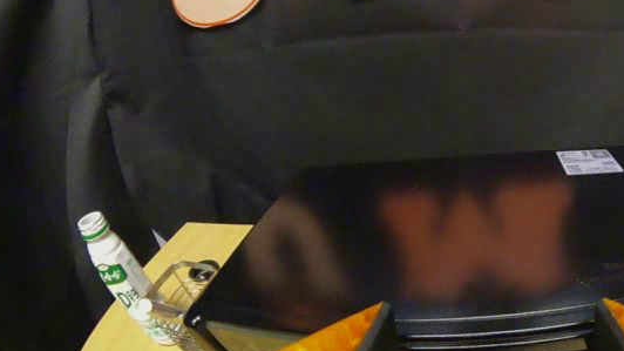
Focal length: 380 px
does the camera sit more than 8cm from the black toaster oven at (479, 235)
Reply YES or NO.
YES.
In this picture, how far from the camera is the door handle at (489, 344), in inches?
Approx. 5.0in.
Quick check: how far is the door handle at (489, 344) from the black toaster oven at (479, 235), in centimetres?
Approx. 7.8cm.
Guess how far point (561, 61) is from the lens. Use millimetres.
Approx. 426mm.
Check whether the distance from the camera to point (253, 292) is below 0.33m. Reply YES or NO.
YES.
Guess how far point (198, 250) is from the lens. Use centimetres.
Approx. 58.7cm.
